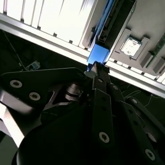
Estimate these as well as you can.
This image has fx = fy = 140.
[INFO] measured depth of the disk at (99, 54) (m): 0.168
[INFO] relative depth point (96, 46) wrt point (27, 90) (m): 0.087
[INFO] viewer distance to point (9, 82) (m): 0.074
[INFO] closest to lens, point (4, 27) or point (28, 72): point (28, 72)
